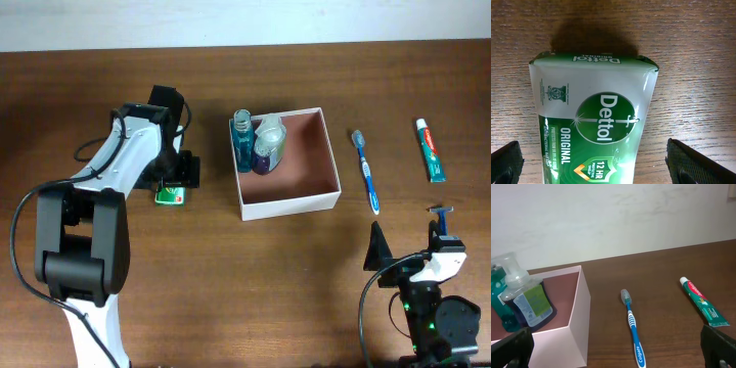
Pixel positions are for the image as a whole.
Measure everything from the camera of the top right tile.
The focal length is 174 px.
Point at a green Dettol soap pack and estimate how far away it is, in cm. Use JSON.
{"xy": [592, 124], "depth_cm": 8.0}
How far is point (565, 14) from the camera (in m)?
0.087
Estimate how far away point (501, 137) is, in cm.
12.1
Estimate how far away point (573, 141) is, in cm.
8.4
